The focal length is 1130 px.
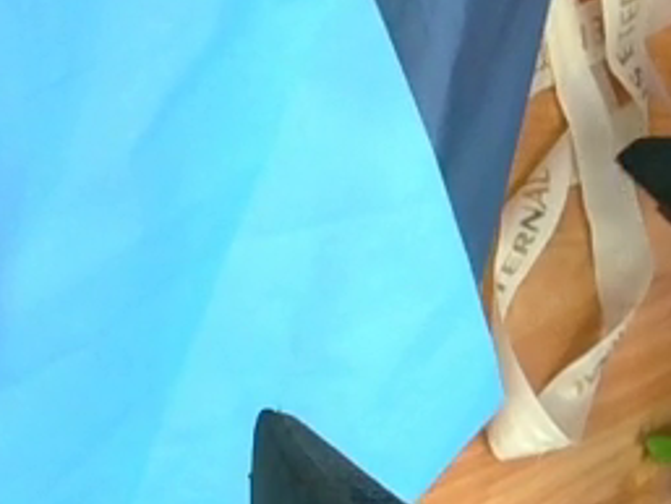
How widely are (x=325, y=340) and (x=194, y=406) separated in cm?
3.8

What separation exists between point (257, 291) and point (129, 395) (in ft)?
0.131

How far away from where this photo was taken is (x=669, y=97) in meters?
0.552

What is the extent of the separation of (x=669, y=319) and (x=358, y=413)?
0.294 m

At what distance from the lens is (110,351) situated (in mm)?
252

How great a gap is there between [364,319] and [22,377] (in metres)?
0.099

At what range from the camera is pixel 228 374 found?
0.288 m

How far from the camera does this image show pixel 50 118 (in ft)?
0.664

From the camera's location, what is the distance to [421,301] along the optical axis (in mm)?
307

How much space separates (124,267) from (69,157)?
36mm

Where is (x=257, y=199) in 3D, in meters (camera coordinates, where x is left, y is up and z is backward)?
(0.019, 0.012, -0.262)

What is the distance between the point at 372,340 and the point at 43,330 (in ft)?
0.337

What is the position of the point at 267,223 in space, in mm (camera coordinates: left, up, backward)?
(17, 7, -267)

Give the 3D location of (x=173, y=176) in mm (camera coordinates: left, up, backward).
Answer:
(35, 16, -237)

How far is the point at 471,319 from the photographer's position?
319 millimetres

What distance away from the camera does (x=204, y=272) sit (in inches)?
10.34

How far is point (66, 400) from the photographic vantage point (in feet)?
0.813

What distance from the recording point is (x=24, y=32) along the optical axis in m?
0.191
